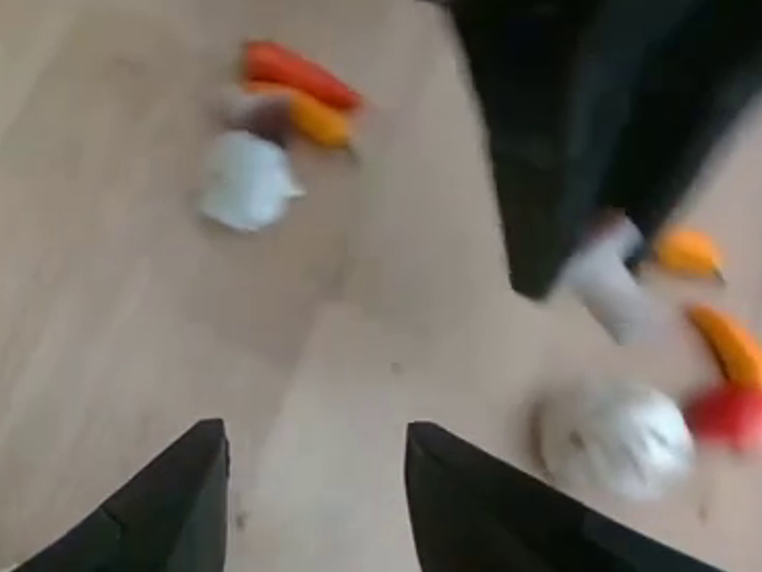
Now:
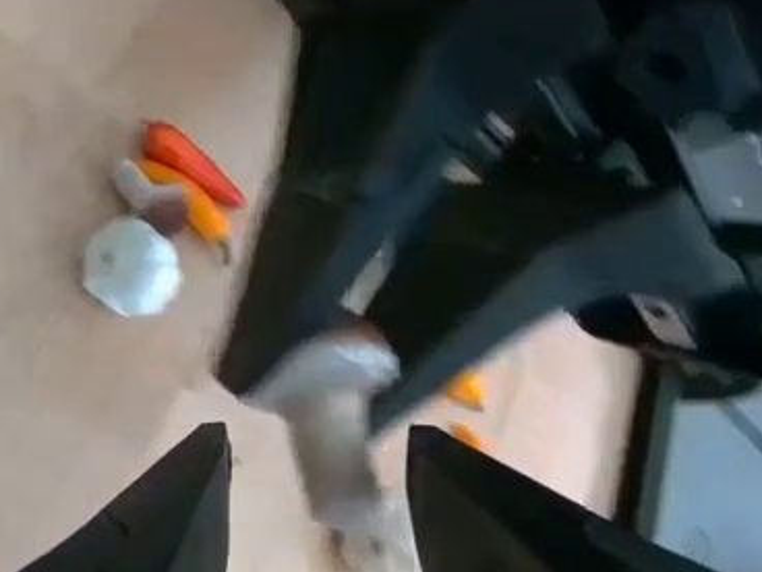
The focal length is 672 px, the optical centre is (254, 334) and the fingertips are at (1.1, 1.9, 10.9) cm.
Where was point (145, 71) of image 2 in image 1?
[241, 7]
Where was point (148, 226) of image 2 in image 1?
[249, 135]
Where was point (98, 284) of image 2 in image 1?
[213, 205]
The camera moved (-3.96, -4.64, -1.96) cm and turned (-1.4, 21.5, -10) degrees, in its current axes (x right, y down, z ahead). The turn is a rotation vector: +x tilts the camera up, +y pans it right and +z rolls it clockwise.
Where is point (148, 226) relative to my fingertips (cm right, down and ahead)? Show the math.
In image 1: (249, 135)
Lens distortion: small
Corrected for the turn = (249, 135) rotated by (1.4, -21.5, 10) degrees = (24, 82)
Shift in y = 82 − 226 = -144 px
Pixels from centre = 82 − 334 = -252 px
Depth = (focal length × move down − pixels from centre × move ahead) / shift = (672 × (-4.64) − (-252) × (-1.96)) / (-144) = (-3118.08 − 493.92) / (-144) = -3612 / (-144) = 25.1 cm
Right of the camera = (x − centre x) × depth / focal length = (148 − 254) × 25.1 / 672 = -4.0 cm
Down from the camera = (y − centre y) × depth / focal length = (226 − 334) × 25.1 / 672 = -4.0 cm
Offset = (right, down, depth) − fingertips = (-4.0, -4.0, 25.1) − (1.1, 1.9, 10.9) = (-5.1, -5.9, 14.2) cm
Between the fingers? no
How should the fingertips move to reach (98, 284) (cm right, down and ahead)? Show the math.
In image 1: (213, 205)
Lens distortion: small
Corrected for the turn = (213, 205) rotated by (1.4, -21.5, 10) degrees = (-30, 146)
Shift in y = 146 − 284 = -138 px
Pixels from centre = 146 − 334 = -188 px
Depth = (focal length × move down − pixels from centre × move ahead) / shift = (672 × (-4.64) − (-188) × (-1.96)) / (-138) = (-3118.08 − 368.48) / (-138) = -3486.56 / (-138) = 25.3 cm
Right of the camera = (x − centre x) × depth / focal length = (98 − 254) × 25.3 / 672 = -5.9 cm
Down from the camera = (y − centre y) × depth / focal length = (284 − 334) × 25.3 / 672 = -1.9 cm
Offset = (right, down, depth) − fingertips = (-5.9, -1.9, 25.3) − (1.1, 1.9, 10.9) = (-7.0, -3.8, 14.4) cm
Between the fingers? no
